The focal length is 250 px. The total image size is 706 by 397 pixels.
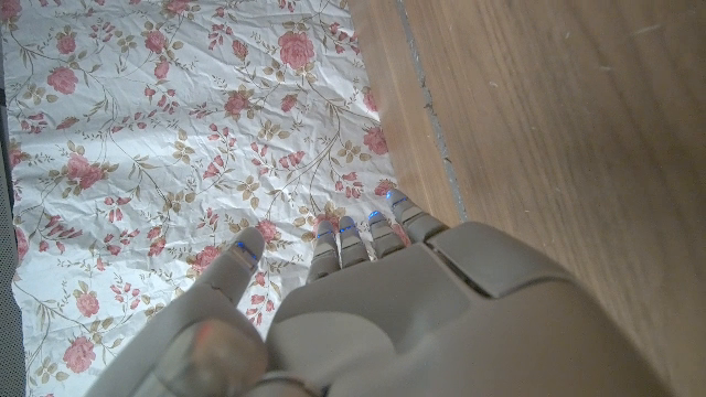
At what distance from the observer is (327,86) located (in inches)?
22.05

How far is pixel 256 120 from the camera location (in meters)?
0.543

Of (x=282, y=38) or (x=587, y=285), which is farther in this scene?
(x=282, y=38)

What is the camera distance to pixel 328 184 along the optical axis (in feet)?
1.690

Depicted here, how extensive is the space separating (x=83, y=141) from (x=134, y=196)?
0.581 ft

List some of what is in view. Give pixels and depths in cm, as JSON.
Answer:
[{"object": "flowered cloth", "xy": [167, 145], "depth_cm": 54.3}]

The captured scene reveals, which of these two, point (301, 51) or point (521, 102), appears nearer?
point (521, 102)

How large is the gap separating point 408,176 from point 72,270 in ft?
2.239

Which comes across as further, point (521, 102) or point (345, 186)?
point (345, 186)

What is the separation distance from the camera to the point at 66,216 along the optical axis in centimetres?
52.1

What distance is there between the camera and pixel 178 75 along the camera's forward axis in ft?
1.869

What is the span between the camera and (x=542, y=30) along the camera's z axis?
0.124 metres

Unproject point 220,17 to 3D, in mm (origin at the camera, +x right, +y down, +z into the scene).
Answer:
(-297, -401, 576)

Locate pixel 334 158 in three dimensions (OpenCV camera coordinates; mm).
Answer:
(-27, -90, 526)

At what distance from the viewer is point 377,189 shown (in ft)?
1.714

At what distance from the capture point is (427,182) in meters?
0.343

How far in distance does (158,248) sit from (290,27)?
52.7 centimetres

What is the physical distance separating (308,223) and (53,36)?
2.428 ft
